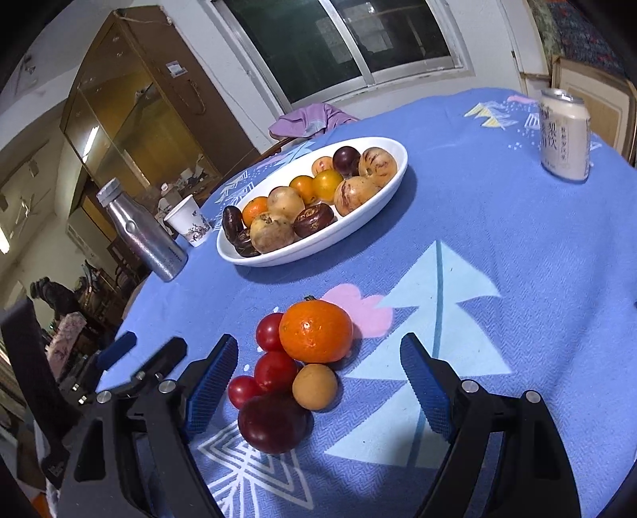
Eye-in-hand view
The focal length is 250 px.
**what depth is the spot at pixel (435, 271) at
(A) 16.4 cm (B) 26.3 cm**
(A) 16.4 cm

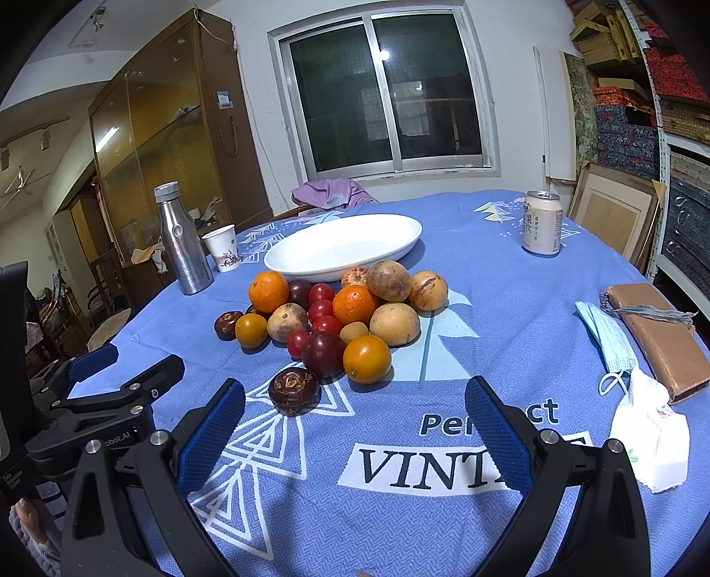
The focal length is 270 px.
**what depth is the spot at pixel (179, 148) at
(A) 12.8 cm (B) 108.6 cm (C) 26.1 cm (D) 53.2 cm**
(B) 108.6 cm

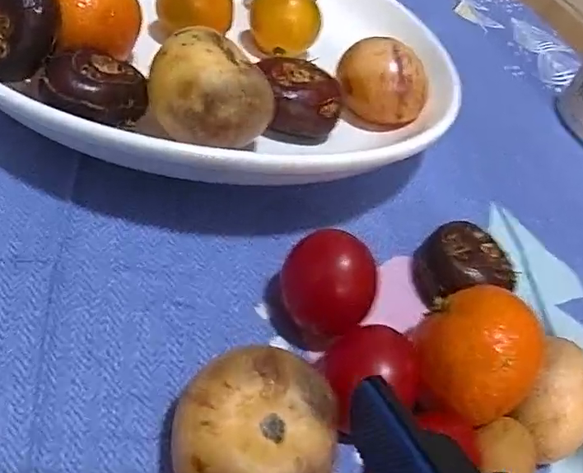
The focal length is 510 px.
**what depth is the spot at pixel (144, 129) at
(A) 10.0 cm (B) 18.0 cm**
(B) 18.0 cm

